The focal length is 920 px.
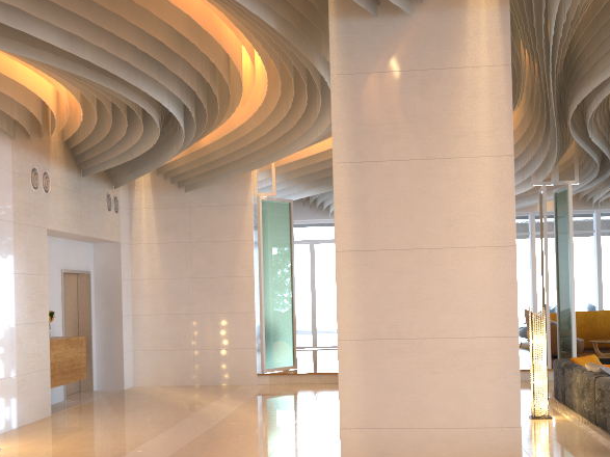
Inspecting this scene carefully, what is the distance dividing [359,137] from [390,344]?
1.47 m

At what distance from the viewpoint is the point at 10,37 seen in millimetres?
7070

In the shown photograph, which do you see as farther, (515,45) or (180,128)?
(180,128)

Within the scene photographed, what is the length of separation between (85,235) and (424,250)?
8970 mm

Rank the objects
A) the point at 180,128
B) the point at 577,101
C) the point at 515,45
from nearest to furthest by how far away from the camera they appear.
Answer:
the point at 515,45 → the point at 577,101 → the point at 180,128

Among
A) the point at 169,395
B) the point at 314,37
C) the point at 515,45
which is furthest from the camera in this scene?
the point at 169,395

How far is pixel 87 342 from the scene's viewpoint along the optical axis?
15.9 m

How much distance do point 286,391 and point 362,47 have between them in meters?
9.47

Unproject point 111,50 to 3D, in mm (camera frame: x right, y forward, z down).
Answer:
(-1574, 7559, -1445)

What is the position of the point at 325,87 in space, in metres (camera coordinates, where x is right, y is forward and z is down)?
(0.23, 10.74, -1.61)

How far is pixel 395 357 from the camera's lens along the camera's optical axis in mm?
6422

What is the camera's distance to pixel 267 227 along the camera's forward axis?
55.2ft

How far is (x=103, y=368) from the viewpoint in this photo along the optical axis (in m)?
16.1

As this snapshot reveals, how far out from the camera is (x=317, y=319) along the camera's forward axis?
23740 mm

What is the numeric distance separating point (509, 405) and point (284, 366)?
10857mm

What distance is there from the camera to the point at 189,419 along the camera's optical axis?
38.9ft

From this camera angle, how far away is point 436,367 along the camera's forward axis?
6.39m

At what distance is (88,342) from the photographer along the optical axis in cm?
1586

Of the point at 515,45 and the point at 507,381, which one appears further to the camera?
the point at 515,45

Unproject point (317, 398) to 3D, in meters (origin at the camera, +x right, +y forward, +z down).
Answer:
(0.19, 13.98, 2.60)

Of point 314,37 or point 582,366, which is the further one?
point 582,366

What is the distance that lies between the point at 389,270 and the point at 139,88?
386cm

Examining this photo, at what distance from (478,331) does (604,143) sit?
7.62 m
